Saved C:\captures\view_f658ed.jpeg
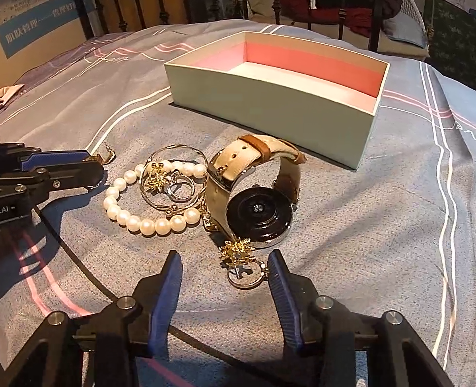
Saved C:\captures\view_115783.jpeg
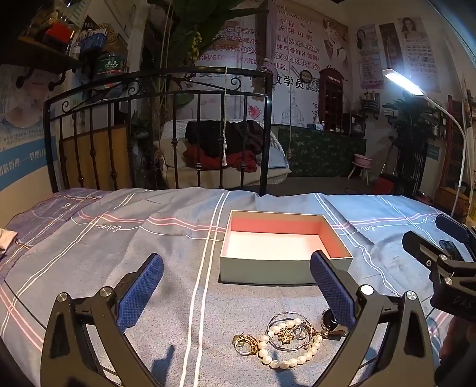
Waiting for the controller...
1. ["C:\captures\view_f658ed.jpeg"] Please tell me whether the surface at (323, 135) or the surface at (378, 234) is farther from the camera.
the surface at (323, 135)
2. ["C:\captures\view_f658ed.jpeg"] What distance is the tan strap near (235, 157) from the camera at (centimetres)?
Close to 10.3 centimetres.
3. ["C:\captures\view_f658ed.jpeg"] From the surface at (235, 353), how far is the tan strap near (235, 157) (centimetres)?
Straight line: 8.4 centimetres.
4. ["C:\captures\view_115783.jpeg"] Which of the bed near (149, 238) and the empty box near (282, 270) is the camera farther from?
The bed is deeper.
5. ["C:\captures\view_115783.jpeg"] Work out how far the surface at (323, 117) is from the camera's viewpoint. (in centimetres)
I'd estimate 261.8 centimetres.
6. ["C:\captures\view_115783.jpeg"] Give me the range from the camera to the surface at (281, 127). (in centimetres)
It's 224.7 centimetres away.
